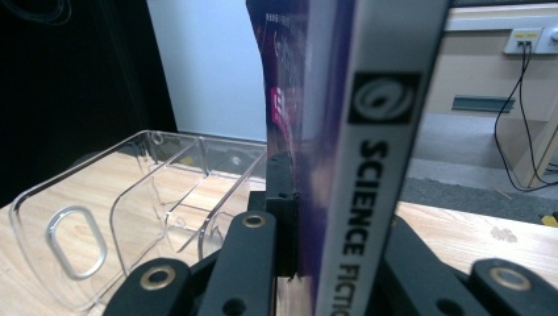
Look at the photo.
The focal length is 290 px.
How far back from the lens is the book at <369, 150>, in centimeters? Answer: 3.8
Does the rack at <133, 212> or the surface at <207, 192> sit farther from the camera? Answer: surface at <207, 192>
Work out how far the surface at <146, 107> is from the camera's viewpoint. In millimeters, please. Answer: 1629
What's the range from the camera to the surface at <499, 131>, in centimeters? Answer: 154.9
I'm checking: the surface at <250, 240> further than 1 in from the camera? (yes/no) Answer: Yes.
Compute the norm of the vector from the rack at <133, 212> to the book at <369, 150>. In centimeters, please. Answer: 24.9
